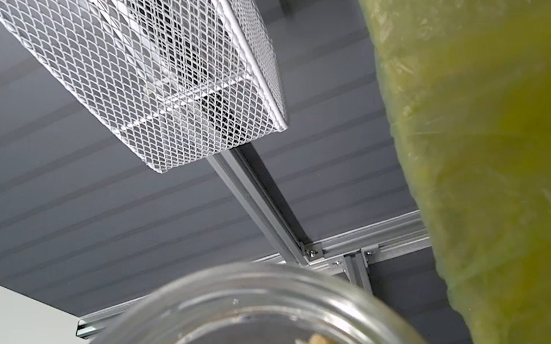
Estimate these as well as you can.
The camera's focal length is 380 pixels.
Does the surface at (358, 129) fall at a range of less than 81 centimetres from the camera?
A: Yes
B: No
A
How far apart are the surface at (391, 59) and the surface at (344, 232) in real space, point to point?
A: 51.3 centimetres
B: 90.4 centimetres
A
How far away from the viewer does the surface at (344, 232) sit?
A: 43.2 centimetres
B: 65.4 centimetres
B
